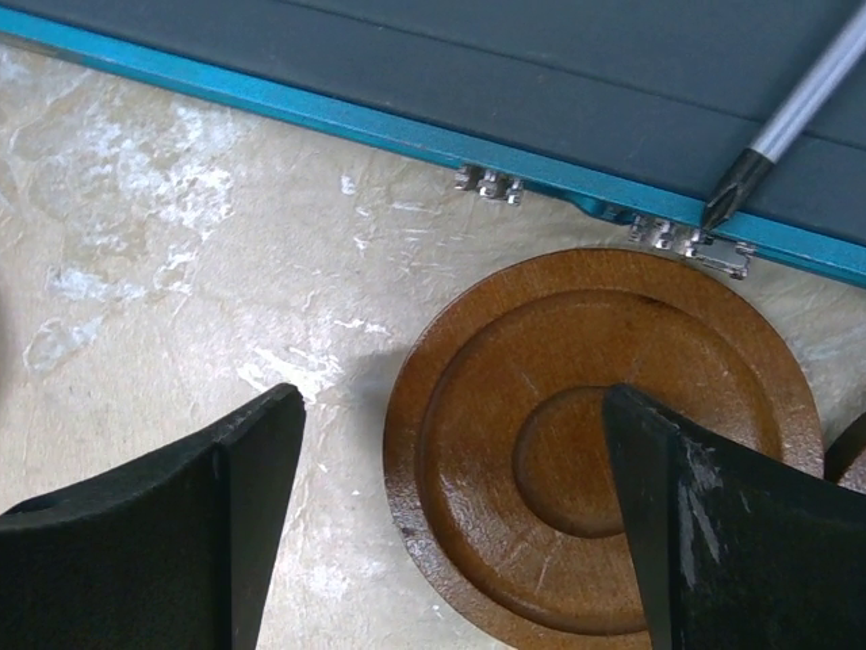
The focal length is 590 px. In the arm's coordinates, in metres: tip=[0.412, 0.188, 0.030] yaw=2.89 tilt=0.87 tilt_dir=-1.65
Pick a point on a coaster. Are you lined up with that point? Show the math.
Coaster: pixel (589, 318)
Going straight down, the gripper lands at: (456, 391)
Error right in the picture ~ 0.034 m
Error up in the picture ~ 0.019 m
Picture right, in the arm's axes = (cos(yaw), sin(yaw)) = (cos(2.89), sin(2.89)) = (-0.969, 0.249)
Picture up, in the arm's axes = (-sin(yaw), cos(yaw)) = (-0.249, -0.969)
Move = error right * picture right + error up * picture up = 0.034 * (-0.969, 0.249) + 0.019 * (-0.249, -0.969) = (-0.038, -0.010) m
New position = tip + move = (0.412, 0.188) + (-0.038, -0.010) = (0.374, 0.178) m
Distance to move = sqrt((-0.038)**2 + (-0.010)**2) = 0.039 m
Lined up (within 0.02 m)? 0.039 >= 0.02, so no
